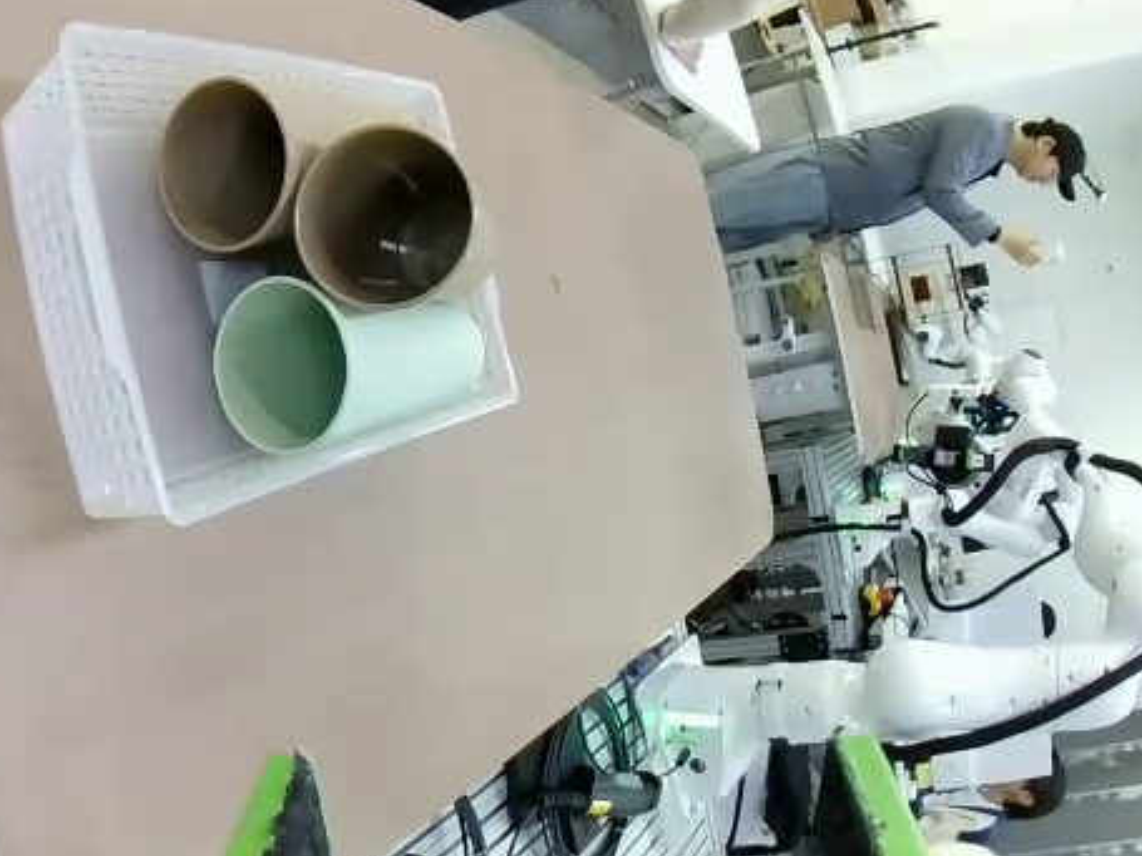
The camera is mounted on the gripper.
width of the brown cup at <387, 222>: 8.3 centimeters
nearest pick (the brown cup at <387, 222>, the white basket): the white basket
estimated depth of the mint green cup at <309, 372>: 44.8 centimeters
